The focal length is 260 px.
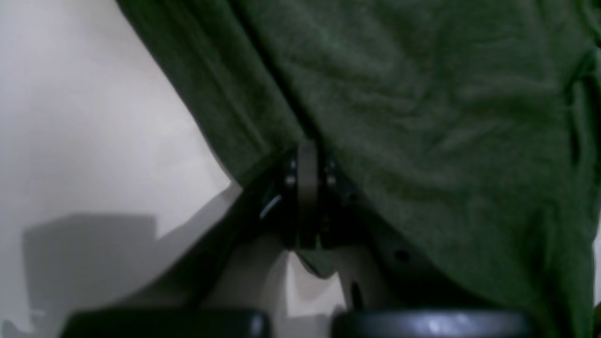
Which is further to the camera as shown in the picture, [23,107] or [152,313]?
[23,107]

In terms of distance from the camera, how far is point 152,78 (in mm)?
102

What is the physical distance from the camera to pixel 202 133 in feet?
0.355

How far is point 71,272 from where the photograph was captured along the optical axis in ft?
0.309

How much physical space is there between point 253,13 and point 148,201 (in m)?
0.091

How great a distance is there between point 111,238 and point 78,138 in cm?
4.0

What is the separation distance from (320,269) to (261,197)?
0.195 ft

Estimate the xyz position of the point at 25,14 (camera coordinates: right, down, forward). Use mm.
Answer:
(-102, -57, 90)

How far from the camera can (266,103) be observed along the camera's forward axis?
4.49 inches

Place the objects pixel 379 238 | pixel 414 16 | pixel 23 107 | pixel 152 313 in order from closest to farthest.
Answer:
pixel 152 313
pixel 379 238
pixel 23 107
pixel 414 16

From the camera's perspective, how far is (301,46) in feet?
0.393

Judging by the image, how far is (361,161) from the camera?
0.127m

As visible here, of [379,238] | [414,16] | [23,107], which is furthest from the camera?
[414,16]

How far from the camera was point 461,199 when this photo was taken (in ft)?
0.496

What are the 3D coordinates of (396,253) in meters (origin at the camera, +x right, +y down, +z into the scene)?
(0.023, 0.021, 0.064)

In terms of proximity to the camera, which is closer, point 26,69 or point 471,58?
point 26,69

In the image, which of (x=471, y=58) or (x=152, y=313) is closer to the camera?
(x=152, y=313)

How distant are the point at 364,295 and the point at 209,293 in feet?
0.137

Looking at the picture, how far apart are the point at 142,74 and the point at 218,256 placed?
0.084m

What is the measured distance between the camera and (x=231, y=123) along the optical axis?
0.112 meters

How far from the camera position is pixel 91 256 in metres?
0.096

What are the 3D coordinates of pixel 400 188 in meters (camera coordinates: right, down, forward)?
(0.051, 0.009, 0.136)

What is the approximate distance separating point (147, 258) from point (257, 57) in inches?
3.76
